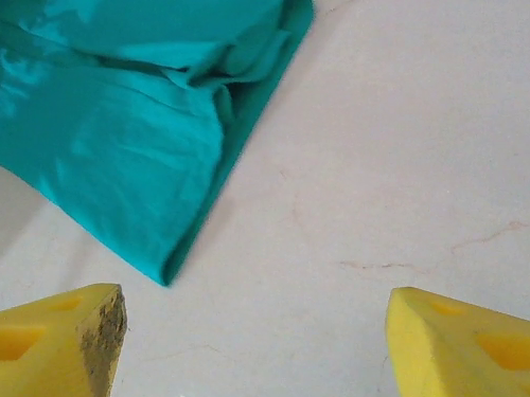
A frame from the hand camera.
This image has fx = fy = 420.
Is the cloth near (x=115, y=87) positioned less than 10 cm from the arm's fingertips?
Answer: no
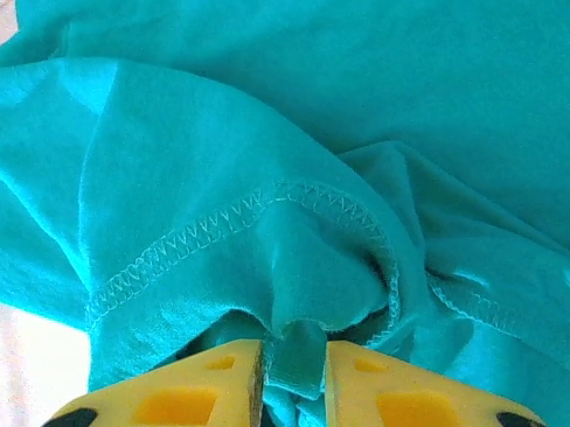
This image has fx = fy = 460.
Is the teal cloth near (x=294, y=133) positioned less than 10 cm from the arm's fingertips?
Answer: yes
